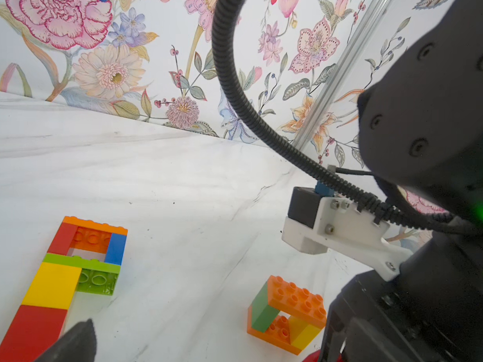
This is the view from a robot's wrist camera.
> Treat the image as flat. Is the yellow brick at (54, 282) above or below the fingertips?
above
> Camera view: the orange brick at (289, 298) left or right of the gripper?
right
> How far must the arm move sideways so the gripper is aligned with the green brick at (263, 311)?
right: 4 cm
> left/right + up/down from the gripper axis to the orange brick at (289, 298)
right: 7 cm, down: 12 cm
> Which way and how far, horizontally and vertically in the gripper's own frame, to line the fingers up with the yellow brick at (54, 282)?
left: 13 cm, down: 7 cm
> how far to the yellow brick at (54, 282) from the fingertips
18 cm
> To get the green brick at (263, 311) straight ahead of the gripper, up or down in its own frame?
down
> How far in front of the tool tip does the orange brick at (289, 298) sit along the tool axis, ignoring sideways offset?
13 cm
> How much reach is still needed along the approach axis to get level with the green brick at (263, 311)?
12 cm
